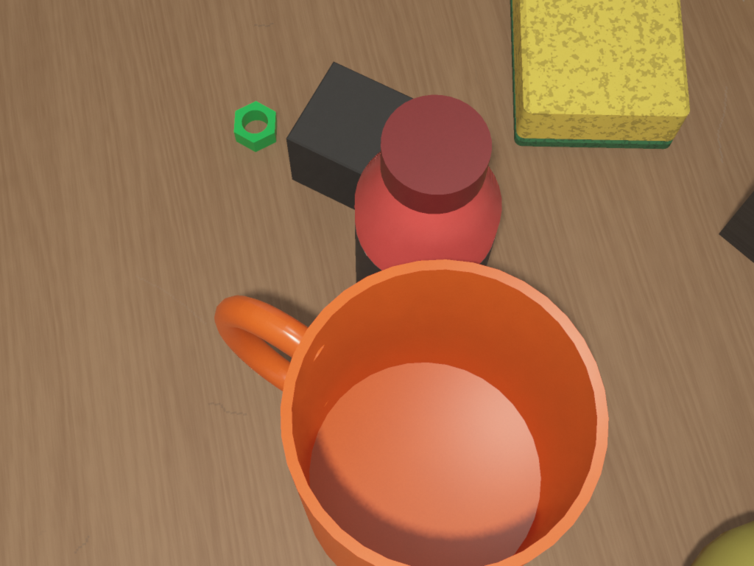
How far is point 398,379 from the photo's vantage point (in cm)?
39.2

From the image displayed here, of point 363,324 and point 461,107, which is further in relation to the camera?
point 363,324

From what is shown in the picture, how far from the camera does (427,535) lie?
1.226 ft

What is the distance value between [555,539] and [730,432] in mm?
141

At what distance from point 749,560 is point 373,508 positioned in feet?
0.41

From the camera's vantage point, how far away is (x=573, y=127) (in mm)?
413

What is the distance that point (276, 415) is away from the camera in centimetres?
39.1

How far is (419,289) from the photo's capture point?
12.47 inches

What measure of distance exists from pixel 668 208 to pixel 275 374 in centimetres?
17.0

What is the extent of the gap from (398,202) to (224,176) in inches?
5.55

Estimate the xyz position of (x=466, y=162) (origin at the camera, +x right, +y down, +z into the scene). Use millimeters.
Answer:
(24, -32, 287)

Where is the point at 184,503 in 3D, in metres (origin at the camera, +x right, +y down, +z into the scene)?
(-0.068, 0.078, 0.380)

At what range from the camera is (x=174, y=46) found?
1.454 feet

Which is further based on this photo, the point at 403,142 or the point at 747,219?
the point at 747,219

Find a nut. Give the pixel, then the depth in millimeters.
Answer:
(254, 115), 428 millimeters

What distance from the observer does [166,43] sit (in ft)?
1.46

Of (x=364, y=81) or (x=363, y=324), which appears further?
(x=364, y=81)

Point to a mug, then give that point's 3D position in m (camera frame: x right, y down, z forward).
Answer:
(432,415), at (0.020, 0.048, 0.388)

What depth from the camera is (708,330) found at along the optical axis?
40.4 centimetres
